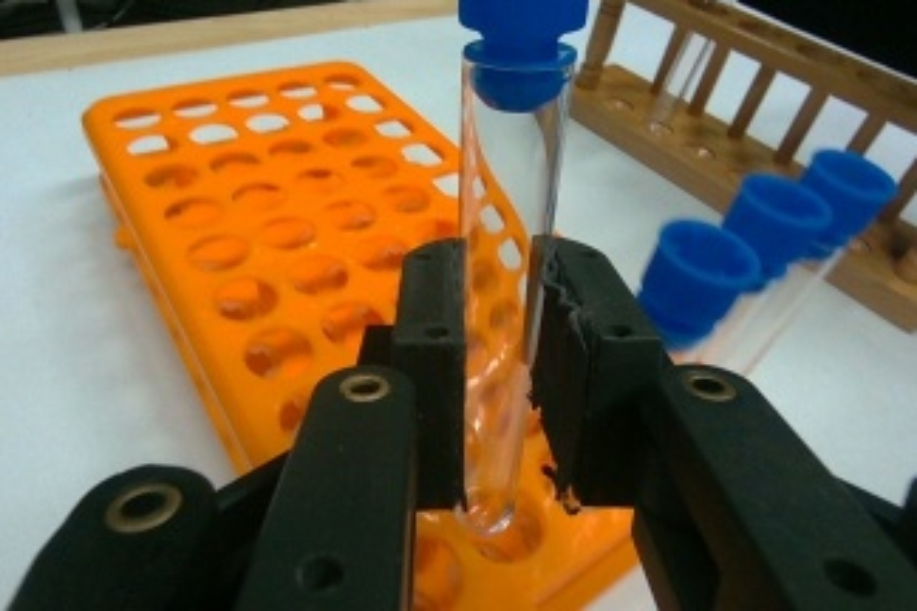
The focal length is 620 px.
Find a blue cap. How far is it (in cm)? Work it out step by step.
Position in the image: (703, 270)
Opposite edges: (658, 249), (726, 313)
Span in the image = √((726 − 658)² + (313 − 249)²) = 93 px
Physical span ≈ 1.5 cm
Depth = focal length × physical span / span in the image = 620 × 1.5 / 93 = 10.0 cm
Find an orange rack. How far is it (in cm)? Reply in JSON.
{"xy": [281, 173], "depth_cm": 22.3}
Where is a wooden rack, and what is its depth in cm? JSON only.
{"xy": [907, 267], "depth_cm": 28.0}
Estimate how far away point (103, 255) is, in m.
0.25
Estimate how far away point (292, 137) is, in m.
0.24
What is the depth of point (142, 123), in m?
0.24
